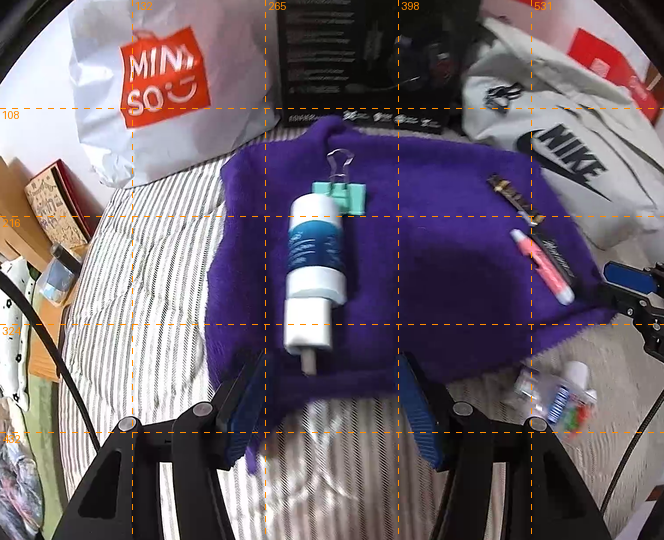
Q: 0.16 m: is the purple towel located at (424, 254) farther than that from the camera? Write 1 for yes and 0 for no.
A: 1
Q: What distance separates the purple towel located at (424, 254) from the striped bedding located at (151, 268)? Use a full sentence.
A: The straight-line distance between the purple towel located at (424, 254) and the striped bedding located at (151, 268) is 0.235 m.
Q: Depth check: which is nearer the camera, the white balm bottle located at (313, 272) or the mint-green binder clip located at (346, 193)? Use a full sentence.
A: Between the white balm bottle located at (313, 272) and the mint-green binder clip located at (346, 193), the one that comes first in depth is the white balm bottle.
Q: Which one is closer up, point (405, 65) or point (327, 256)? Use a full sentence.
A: In the comparison between point (405, 65) and point (327, 256), the closer to the camera is point (327, 256).
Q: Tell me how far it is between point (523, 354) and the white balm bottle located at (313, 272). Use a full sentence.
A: distance from point (523, 354) to the white balm bottle located at (313, 272) is roughly 0.173 m
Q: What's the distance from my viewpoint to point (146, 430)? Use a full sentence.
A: The range from the camera to point (146, 430) is 0.061 m.
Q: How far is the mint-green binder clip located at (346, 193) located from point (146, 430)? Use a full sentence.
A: The segment joining the mint-green binder clip located at (346, 193) and point (146, 430) has a length of 0.207 m.
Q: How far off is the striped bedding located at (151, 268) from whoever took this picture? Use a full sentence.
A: The camera sees the striped bedding located at (151, 268) at a depth of 0.202 m.
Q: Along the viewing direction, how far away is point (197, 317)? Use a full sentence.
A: Point (197, 317) appears at a camera distance of 0.183 m.
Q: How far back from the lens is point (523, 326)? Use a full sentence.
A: Point (523, 326) lies at roughly 0.178 m from the camera.
